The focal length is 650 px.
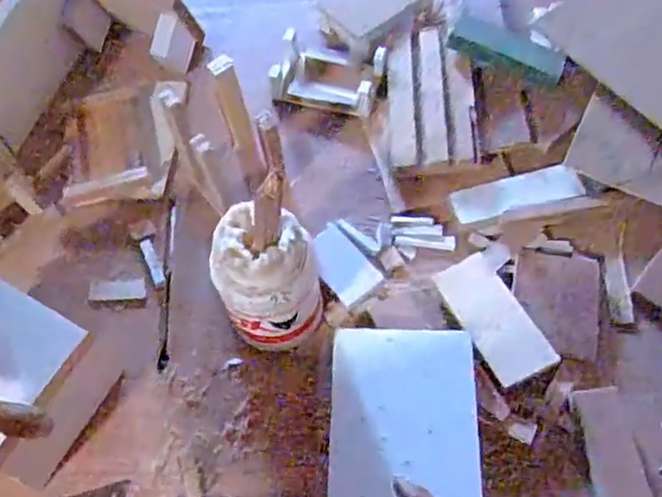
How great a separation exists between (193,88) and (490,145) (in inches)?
12.52

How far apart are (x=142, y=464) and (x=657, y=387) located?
1.352ft

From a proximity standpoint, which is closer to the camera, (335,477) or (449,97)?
(335,477)

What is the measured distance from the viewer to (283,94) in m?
0.688

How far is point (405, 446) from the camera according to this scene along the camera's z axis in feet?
1.584

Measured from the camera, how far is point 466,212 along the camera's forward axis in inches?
23.67

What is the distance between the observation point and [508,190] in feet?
2.000

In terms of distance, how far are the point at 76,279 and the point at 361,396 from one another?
0.283 meters

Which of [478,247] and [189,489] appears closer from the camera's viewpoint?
[189,489]

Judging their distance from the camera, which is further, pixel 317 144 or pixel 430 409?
pixel 317 144

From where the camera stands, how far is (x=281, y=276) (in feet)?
1.499

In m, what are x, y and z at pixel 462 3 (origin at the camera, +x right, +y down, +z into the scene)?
(0.146, -0.273, 0.727)

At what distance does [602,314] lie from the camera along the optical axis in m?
0.557

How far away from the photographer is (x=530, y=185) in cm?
61.2

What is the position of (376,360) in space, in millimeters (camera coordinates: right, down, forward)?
(36, 88, 513)

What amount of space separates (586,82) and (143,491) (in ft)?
1.803

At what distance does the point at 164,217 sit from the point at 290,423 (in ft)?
0.771

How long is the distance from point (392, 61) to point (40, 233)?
1.276 ft

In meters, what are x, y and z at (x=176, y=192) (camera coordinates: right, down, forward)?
(-0.150, -0.054, 0.633)

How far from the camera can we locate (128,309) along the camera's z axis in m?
0.586

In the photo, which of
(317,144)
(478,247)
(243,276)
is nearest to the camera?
(243,276)

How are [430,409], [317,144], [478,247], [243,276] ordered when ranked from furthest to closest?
[317,144] > [478,247] > [430,409] > [243,276]

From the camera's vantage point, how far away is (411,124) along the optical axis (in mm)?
628
